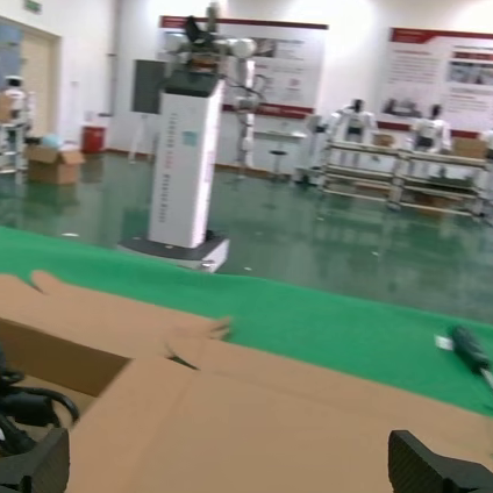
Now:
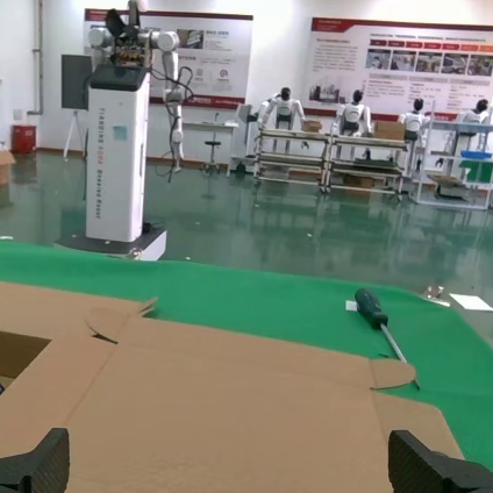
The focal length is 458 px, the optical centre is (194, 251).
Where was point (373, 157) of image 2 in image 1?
[449, 176]
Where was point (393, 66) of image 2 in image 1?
[478, 81]
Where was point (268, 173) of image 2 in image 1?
[333, 186]
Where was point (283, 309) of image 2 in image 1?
[367, 341]
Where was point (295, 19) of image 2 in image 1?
[373, 29]
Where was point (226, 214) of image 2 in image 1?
[288, 226]
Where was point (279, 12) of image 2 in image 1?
[357, 21]
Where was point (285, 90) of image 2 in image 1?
[357, 101]
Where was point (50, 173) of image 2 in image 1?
[116, 174]
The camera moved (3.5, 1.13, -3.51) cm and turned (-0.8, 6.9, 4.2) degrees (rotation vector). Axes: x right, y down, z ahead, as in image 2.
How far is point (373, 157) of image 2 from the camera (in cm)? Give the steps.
Same point in image 1: (449, 176)
Lens distortion: small
With the camera's turn undone = (449, 176) rotated by (0.8, -6.9, -4.2) degrees = (376, 158)
Disparity in x = 376 - 373 = 3 px, too small to triangulate
Depth by eye ≈ 591.2 cm
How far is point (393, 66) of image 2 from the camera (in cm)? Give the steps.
Same point in image 1: (478, 81)
Lens distortion: small
With the camera's turn undone = (478, 81) rotated by (0.8, -6.9, -4.2) degrees = (396, 67)
Disparity in x = 396 - 393 = 3 px, too small to triangulate
Depth by eye ≈ 596.2 cm
